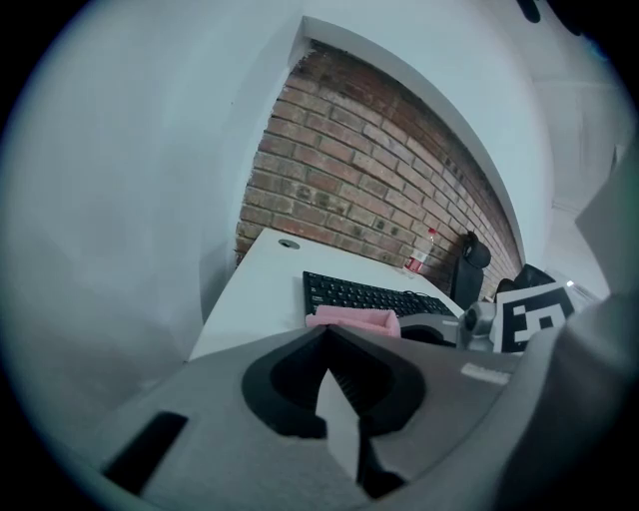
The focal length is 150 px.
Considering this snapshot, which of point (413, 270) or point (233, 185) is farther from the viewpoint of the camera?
point (413, 270)

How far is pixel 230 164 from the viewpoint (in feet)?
1.016

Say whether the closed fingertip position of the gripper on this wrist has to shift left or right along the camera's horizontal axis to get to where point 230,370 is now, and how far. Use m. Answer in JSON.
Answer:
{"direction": "left", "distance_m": 0.047}

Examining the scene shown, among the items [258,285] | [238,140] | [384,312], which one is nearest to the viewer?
[384,312]

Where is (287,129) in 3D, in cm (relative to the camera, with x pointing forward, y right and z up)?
(38.6, -11.4, 38.8)

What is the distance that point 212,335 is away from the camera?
129 millimetres

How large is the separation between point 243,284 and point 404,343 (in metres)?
0.228

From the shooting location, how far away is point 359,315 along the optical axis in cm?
13.8

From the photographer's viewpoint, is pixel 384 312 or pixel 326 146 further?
pixel 326 146

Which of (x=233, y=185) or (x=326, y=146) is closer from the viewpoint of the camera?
(x=233, y=185)

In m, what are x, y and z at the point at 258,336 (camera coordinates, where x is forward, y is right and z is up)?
(0.154, -0.076, -0.097)

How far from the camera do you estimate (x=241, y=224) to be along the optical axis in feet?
1.562

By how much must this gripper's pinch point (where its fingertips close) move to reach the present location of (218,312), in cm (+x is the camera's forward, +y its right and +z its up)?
(4.7, -13.8, -2.1)

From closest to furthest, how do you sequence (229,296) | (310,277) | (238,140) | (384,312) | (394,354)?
(394,354)
(384,312)
(229,296)
(310,277)
(238,140)

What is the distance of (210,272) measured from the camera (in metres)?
0.385

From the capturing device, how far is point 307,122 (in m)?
0.387

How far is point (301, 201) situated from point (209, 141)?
1.039 ft

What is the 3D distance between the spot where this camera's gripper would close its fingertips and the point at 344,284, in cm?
17.5

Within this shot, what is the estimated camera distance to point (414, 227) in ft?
2.018

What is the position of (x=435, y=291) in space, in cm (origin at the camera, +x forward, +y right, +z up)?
(56.4, 49.5, -17.1)

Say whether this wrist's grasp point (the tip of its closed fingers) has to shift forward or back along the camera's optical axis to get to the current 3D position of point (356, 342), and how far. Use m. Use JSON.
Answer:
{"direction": "back", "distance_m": 0.032}

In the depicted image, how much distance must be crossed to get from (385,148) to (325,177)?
0.254 meters

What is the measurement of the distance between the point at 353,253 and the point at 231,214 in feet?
1.544

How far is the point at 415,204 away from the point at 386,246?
0.734 feet

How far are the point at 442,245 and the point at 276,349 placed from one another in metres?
0.926

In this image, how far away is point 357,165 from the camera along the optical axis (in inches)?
18.55

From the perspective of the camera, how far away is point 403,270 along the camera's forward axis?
1.934 feet
